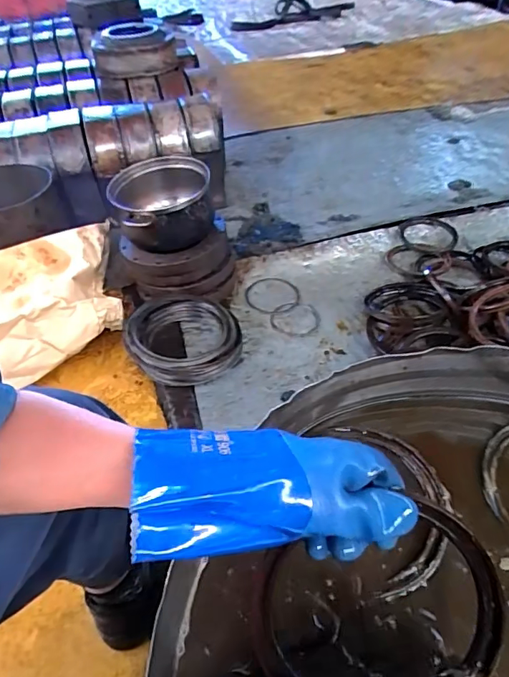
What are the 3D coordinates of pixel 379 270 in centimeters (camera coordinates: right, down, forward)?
(31.7, -17.3, 120.7)

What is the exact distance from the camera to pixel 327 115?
213.8 cm

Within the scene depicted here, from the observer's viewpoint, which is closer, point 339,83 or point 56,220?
point 56,220

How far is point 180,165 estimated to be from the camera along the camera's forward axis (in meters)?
1.051

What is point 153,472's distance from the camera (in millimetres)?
294

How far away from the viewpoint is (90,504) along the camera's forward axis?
0.325 metres

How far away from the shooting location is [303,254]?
3.940 feet

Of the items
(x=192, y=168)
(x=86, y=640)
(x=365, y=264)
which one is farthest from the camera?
(x=365, y=264)

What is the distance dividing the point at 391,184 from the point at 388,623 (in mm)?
1461

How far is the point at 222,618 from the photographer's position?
16.28 inches

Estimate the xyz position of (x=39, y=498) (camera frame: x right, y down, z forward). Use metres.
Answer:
(-0.143, 0.107, 0.314)

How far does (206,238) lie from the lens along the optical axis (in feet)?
3.293

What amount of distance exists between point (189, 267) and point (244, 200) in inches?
21.53

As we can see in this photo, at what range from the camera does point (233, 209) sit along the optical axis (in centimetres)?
142.5

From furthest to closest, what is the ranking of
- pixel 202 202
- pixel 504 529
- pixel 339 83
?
1. pixel 339 83
2. pixel 202 202
3. pixel 504 529

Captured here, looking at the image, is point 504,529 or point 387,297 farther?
point 387,297

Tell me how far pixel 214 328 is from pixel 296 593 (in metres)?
0.671

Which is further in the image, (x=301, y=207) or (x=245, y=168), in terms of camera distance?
(x=245, y=168)

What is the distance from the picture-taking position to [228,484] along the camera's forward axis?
0.297 meters

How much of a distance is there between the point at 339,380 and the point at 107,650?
505 millimetres

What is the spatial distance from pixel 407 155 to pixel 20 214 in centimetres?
140.2

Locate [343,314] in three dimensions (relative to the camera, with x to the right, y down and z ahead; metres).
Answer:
(0.206, -0.054, 1.089)

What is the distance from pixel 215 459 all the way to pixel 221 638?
0.200 metres
